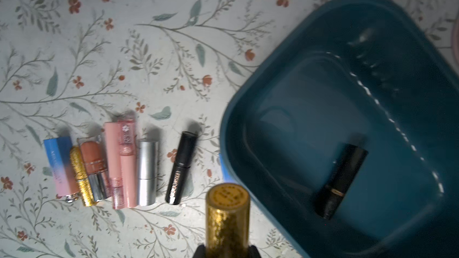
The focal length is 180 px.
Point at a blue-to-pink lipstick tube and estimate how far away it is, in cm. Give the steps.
Pixel: (57, 146)
Edges: (56, 138), (72, 201)
Size in pixels = √((72 − 56)² + (201 − 138)²) = 65 px
Actual size ≈ 7.8 cm
Depth = focal length × actual size / size in pixels = 180 × 7.8 / 65 = 21.6 cm
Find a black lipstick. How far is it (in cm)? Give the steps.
Pixel: (187, 141)
Edges: (171, 203), (190, 132)
Size in pixels = √((190 − 171)² + (203 − 132)²) = 73 px
Actual size ≈ 8.3 cm
Depth = focal length × actual size / size in pixels = 180 × 8.3 / 73 = 20.5 cm
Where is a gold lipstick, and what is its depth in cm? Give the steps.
Pixel: (227, 201)
Edges: (206, 250), (247, 250)
Size in pixels = 247 − 206 = 41 px
Actual size ≈ 1.8 cm
Depth = focal length × actual size / size in pixels = 180 × 1.8 / 41 = 7.9 cm
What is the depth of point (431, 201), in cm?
19.9
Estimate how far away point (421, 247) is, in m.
0.191
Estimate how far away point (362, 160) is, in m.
0.185
